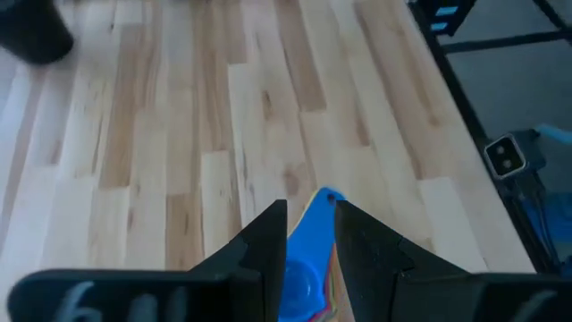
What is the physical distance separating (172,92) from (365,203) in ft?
1.009

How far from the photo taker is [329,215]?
27.6 cm

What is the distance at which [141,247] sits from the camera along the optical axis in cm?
32.5

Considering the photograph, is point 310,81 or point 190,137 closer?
point 190,137

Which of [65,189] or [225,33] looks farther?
[225,33]

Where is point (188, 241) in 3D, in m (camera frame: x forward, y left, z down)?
(0.329, 0.114, 0.089)

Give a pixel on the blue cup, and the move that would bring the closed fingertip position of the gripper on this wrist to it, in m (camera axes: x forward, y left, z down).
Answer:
[308,260], offset (0.142, -0.008, 0.066)

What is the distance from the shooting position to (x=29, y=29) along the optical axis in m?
0.377

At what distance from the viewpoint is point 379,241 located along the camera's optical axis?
73 mm

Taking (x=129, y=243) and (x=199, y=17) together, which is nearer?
(x=129, y=243)

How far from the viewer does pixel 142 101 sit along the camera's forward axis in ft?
1.338

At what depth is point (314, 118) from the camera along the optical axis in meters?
0.400

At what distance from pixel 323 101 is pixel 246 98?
0.111 m

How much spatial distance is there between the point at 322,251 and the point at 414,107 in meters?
0.266

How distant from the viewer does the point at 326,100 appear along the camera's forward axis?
414 mm

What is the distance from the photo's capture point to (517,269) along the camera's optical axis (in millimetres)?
319

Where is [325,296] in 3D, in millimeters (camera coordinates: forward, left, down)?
(241, -32, 111)

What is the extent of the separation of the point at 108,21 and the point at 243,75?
0.257 m
